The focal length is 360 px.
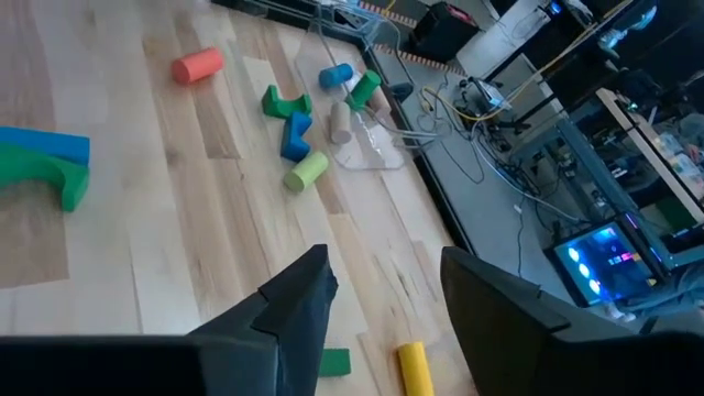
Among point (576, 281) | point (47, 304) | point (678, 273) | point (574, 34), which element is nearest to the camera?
point (47, 304)

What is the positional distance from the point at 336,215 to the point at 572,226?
9.260 feet

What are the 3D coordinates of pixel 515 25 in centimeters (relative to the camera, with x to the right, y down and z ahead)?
(175.5, -194.1, 396.6)

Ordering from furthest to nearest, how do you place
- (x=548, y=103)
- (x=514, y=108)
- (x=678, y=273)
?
(x=514, y=108), (x=548, y=103), (x=678, y=273)

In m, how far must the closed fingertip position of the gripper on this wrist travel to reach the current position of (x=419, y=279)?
0.405

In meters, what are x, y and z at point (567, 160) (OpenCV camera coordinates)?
(1.713, -0.320, 2.916)

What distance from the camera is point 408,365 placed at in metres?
0.393

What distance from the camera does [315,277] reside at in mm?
82

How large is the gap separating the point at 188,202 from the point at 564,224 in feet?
9.932

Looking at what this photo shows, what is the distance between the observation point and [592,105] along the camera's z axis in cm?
270.9

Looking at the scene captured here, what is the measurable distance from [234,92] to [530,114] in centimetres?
342.7

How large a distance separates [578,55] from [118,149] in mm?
3219

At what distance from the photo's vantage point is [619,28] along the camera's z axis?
2.480 meters

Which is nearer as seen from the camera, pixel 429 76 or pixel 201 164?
pixel 201 164

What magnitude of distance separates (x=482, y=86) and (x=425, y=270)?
3139 mm

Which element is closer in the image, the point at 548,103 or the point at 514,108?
the point at 548,103

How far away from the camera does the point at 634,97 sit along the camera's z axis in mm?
2633

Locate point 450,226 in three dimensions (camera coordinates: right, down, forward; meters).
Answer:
(0.152, 0.045, 0.591)

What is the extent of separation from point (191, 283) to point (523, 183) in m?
3.125

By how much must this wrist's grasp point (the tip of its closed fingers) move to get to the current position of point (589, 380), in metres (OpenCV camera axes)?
(0.021, 0.007, -0.060)

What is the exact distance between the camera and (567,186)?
2.919m

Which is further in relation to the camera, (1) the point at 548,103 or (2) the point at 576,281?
(1) the point at 548,103

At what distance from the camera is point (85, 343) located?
0.116 feet

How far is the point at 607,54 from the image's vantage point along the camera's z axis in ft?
8.528

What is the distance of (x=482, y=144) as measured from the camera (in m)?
2.980

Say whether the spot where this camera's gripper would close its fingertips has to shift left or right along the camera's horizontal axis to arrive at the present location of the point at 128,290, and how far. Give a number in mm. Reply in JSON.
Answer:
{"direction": "left", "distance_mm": 202}

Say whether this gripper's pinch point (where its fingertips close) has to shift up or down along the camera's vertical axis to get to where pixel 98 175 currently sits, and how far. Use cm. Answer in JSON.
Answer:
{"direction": "up", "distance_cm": 4.0}
